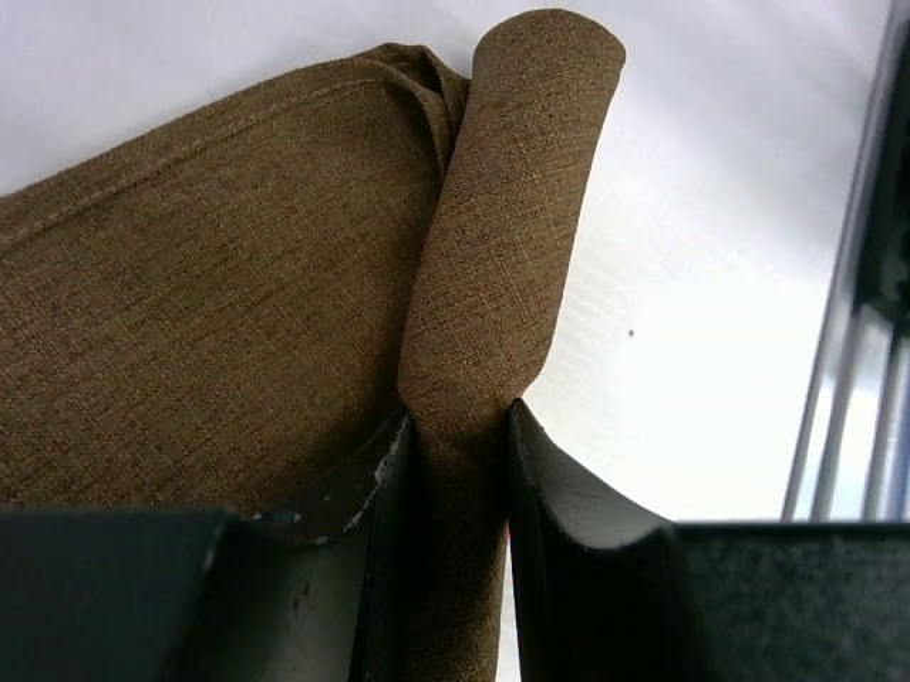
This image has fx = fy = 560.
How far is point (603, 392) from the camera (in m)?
0.19
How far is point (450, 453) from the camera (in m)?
0.14
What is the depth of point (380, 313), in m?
0.16
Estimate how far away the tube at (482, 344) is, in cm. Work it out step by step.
True size ≈ 3.7 cm
Endpoints: (406, 328), (545, 357)
Size in the image = sqrt((545 - 406)^2 + (357 - 328)^2) = 142 px
Depth = focal length * true size / size in the image = 560 * 3.7 / 142 = 14.6 cm
